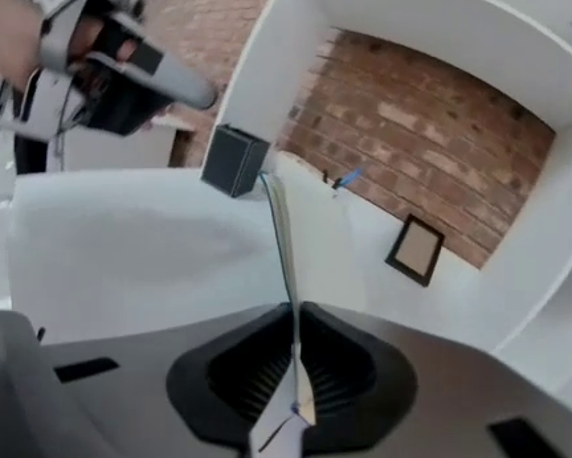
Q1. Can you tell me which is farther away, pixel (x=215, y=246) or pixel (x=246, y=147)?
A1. pixel (x=246, y=147)

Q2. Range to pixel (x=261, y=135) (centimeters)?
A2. 51.6 cm

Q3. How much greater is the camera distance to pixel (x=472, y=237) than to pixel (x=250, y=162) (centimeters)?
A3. 6.4 cm

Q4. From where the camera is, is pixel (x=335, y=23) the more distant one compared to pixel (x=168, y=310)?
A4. yes

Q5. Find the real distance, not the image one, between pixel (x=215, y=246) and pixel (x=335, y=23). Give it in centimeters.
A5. 65.1 cm

